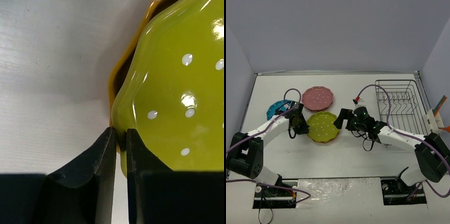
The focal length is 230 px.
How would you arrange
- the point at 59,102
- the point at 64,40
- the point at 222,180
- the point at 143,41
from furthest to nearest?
the point at 59,102 → the point at 64,40 → the point at 143,41 → the point at 222,180

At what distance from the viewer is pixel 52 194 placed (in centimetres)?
4.4

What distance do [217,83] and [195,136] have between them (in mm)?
44

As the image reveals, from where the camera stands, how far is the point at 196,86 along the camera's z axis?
0.488 feet

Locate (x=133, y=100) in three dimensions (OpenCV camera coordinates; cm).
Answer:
(1.4, -0.7, 14.4)

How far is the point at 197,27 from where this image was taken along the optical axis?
12.9 centimetres

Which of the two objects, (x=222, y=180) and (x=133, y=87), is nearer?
(x=222, y=180)

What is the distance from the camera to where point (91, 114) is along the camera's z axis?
0.587 ft

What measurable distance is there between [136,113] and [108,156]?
4.4cm

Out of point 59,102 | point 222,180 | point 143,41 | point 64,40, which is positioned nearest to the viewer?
point 222,180

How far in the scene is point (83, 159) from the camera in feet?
0.310

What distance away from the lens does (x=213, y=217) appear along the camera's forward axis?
3.0 cm

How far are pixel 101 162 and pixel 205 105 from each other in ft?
0.323

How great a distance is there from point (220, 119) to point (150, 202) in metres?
0.150

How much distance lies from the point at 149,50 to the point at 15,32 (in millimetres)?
78

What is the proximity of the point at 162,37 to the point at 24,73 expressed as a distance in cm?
8.9

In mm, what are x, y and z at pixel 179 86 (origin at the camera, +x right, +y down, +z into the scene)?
(44, -16, 146)

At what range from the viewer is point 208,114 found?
0.534ft

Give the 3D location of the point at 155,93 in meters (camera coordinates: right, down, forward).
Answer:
(0.028, -0.012, 0.145)

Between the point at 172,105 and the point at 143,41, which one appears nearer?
the point at 143,41

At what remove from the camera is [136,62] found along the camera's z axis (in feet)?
0.423

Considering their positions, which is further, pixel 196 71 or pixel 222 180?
pixel 196 71

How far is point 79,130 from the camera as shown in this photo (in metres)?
0.185
